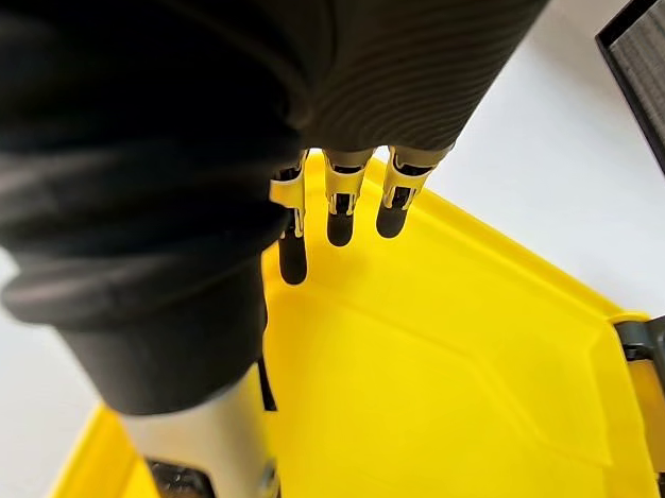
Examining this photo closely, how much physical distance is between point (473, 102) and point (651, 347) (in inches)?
12.27

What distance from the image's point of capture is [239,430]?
6.7 centimetres

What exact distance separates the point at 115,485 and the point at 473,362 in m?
0.218

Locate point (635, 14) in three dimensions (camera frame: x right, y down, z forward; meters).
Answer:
(0.720, -0.558, 0.773)

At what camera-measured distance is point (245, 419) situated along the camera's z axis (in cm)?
6.8

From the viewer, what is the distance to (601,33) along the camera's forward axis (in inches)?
31.25

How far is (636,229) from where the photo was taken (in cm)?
41.5

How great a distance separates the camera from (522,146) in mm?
396

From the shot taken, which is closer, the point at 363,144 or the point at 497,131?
the point at 363,144

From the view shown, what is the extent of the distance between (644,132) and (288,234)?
0.777 meters

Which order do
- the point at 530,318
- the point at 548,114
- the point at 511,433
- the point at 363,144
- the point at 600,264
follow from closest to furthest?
the point at 363,144
the point at 511,433
the point at 530,318
the point at 600,264
the point at 548,114

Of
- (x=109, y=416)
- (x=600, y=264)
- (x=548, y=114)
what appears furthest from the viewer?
(x=548, y=114)

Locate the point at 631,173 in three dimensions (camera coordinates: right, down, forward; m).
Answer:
(0.436, -0.110, 0.482)

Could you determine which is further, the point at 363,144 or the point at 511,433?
the point at 511,433

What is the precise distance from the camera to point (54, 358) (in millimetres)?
149

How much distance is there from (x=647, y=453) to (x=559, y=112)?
1.446 feet

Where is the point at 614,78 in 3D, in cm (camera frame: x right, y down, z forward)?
(58.7, -35.6, 68.9)

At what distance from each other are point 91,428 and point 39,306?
0.406 ft

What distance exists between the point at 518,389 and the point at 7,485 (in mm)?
296

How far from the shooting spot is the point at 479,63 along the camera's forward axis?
0.066 m

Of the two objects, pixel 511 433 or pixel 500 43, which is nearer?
pixel 500 43

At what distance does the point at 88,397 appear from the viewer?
14.8 cm

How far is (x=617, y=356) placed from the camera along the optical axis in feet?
0.885
